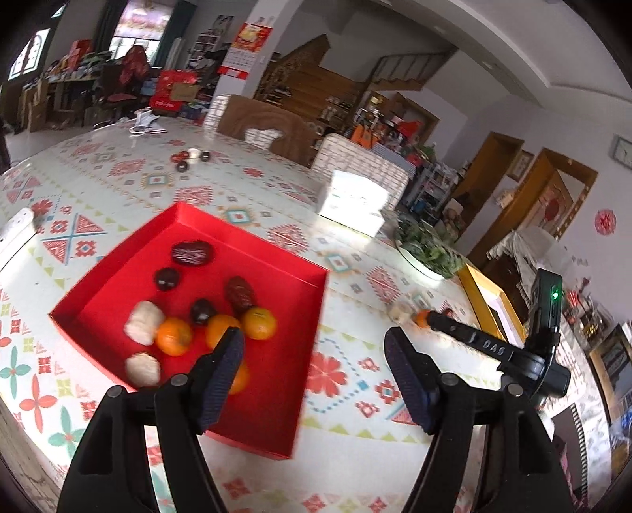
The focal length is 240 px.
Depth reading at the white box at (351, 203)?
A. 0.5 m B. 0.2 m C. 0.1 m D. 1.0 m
A
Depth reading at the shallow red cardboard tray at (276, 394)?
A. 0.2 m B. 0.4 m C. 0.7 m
A
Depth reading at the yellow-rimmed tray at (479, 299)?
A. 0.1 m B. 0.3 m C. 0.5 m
C
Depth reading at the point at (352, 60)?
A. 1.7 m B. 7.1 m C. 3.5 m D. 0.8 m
C
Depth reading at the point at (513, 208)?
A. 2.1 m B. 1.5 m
A
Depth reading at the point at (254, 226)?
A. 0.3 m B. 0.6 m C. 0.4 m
C
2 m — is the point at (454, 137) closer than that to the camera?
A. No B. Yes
A
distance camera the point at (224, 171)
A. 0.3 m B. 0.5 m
B
